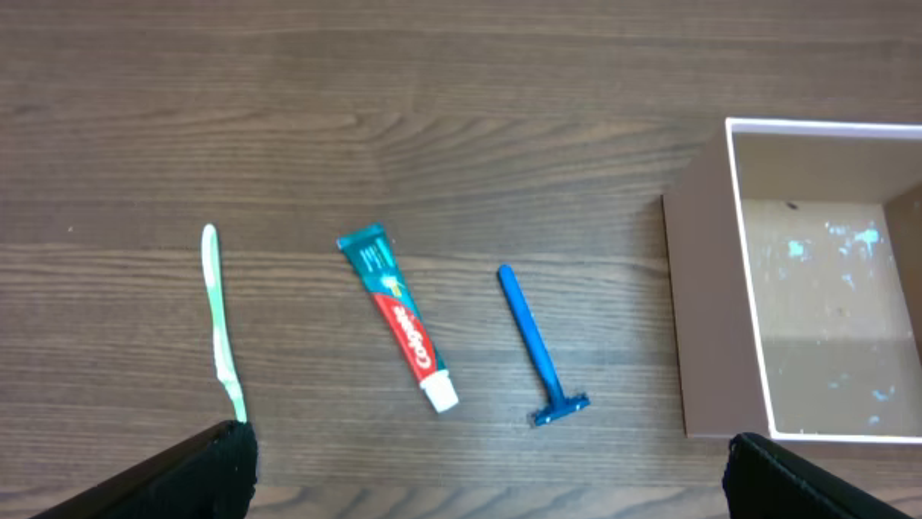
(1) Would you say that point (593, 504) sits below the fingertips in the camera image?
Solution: yes
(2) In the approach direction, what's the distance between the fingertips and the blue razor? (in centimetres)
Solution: 19.0 centimetres
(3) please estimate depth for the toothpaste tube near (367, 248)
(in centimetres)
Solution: 35.8 centimetres
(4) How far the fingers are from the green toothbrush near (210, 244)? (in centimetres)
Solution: 33.5 centimetres
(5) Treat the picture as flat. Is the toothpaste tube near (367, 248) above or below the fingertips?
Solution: above
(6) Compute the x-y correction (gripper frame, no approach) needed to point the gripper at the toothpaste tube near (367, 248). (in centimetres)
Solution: left: 8.8 centimetres, down: 6.8 centimetres
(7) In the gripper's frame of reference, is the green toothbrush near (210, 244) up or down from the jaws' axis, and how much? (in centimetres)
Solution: down: 6.5 centimetres
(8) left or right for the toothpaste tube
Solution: left
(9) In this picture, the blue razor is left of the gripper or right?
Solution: right
